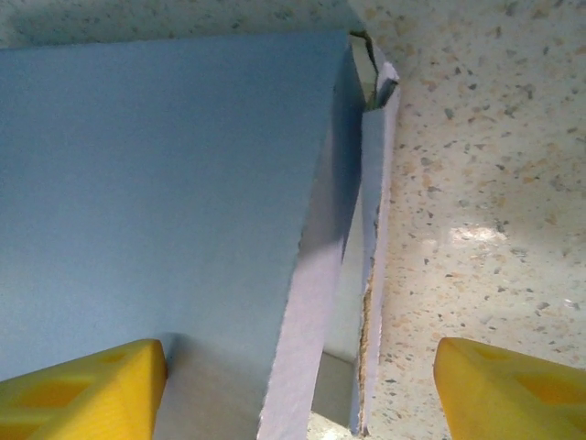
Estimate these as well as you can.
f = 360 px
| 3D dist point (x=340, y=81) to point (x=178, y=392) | 0.091 meters. |
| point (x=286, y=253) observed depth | 0.086 meters. |
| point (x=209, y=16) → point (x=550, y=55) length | 0.105 meters. |
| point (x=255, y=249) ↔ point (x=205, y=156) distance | 0.031 meters. |
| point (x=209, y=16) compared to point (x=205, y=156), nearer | Point (x=205, y=156). |
